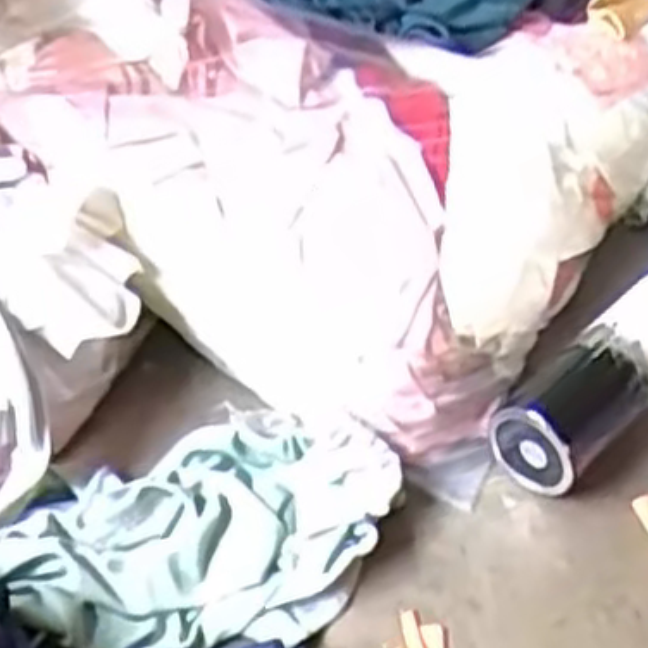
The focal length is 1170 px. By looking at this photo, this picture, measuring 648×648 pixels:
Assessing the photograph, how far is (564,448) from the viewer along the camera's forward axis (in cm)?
84.6

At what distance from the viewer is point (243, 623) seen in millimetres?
779

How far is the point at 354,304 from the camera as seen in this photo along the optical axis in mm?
865

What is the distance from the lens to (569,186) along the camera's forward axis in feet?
3.202

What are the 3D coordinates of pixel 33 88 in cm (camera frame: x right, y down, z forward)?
(-21.9, -17.7, 88.8)

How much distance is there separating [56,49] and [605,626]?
1.906 ft

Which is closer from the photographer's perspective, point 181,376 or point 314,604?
point 314,604

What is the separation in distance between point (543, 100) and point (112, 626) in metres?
0.561

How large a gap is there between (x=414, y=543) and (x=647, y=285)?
296 mm

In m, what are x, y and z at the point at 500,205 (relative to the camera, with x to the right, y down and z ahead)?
(0.139, -0.093, 0.923)

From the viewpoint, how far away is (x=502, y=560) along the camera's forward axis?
84.5cm

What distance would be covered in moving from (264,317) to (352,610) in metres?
0.225

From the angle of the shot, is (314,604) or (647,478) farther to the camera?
(647,478)

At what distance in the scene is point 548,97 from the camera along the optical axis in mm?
1010

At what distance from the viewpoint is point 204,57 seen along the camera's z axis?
89.4cm

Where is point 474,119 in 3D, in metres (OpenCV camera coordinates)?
(0.123, -0.167, 0.963)

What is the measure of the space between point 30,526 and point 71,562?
0.155 ft

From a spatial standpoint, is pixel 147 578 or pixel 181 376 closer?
pixel 147 578

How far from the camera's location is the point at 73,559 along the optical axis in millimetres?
794

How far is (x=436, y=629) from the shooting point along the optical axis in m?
0.801

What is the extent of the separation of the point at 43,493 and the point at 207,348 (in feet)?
0.535
